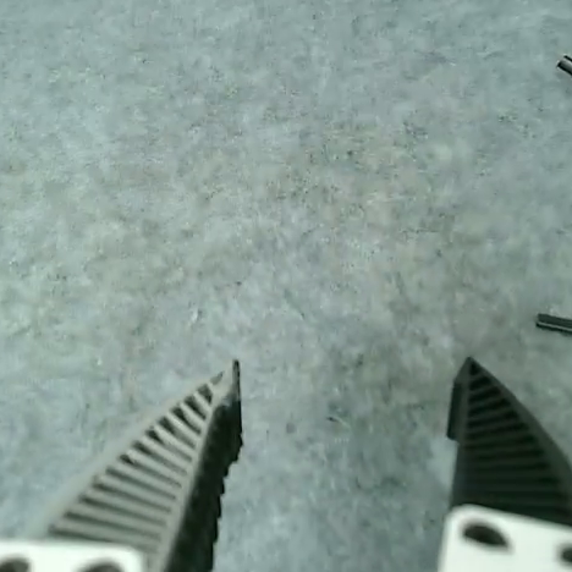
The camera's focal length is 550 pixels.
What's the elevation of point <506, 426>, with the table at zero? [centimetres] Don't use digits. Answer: Nine centimetres
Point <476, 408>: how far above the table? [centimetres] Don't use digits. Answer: Nine centimetres
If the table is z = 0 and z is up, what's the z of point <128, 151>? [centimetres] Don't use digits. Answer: Zero centimetres
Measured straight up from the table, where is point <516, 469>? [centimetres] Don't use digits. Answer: Ten centimetres
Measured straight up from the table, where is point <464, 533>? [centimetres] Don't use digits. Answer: Eleven centimetres
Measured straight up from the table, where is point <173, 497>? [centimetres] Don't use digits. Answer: Eleven centimetres
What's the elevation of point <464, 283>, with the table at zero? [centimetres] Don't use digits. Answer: Zero centimetres
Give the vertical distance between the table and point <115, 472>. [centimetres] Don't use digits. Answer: Eleven centimetres
